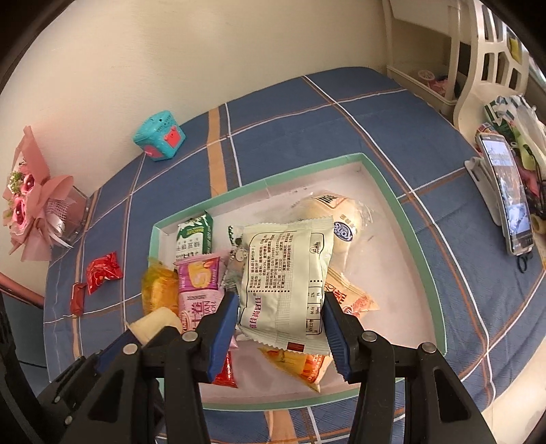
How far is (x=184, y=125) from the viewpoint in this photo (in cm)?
42.8

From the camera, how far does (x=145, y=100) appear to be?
13.32 inches

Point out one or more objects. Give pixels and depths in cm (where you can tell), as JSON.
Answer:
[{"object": "stand", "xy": [486, 189]}, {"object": "small red bar", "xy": [77, 297]}, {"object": "red packet", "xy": [102, 271], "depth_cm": 26.0}, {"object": "cream snack packet", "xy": [286, 273], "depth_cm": 12.1}, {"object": "teal toy box", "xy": [158, 135], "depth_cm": 32.2}, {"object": "green-rimmed white tray", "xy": [400, 213], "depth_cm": 18.1}]

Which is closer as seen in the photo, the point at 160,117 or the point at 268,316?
the point at 268,316

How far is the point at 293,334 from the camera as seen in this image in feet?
0.365

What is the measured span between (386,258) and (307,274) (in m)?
0.119

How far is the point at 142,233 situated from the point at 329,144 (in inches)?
12.94

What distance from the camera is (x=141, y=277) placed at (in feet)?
0.878

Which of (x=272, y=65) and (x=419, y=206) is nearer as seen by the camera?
(x=419, y=206)

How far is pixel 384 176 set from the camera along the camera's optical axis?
0.230m

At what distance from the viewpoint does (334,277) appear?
0.164 m

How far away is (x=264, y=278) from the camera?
0.125 m

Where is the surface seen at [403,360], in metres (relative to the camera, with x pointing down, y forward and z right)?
(0.049, 0.063, 0.051)

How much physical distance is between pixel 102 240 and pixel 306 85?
557 mm

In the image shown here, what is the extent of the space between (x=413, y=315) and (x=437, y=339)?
3.7cm

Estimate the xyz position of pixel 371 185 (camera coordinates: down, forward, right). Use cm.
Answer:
(-6.4, 22.3, 11.2)

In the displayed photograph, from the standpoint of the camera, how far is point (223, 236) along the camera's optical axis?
25.2 cm

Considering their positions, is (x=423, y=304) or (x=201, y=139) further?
(x=201, y=139)
